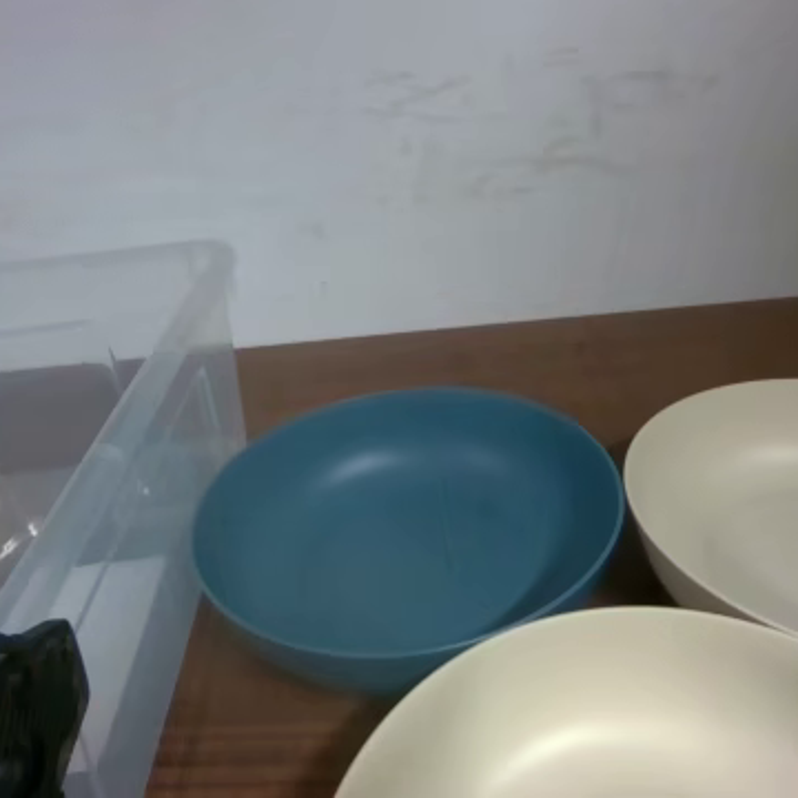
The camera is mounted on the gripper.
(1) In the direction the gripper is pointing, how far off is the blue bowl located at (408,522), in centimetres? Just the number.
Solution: 25.7
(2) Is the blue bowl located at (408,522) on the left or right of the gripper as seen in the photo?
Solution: left
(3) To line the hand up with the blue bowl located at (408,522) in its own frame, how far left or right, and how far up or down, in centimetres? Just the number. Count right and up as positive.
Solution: -1.3, -15.4
